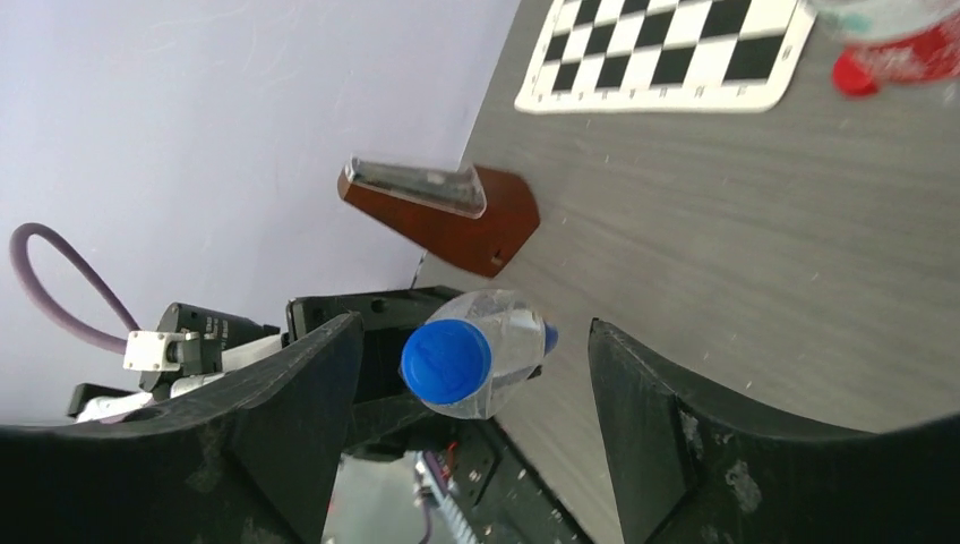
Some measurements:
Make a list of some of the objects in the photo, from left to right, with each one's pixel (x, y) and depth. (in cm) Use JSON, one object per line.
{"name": "brown knife block", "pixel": [483, 245], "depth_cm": 53.0}
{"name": "black and white checkerboard", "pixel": [606, 56], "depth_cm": 49.2}

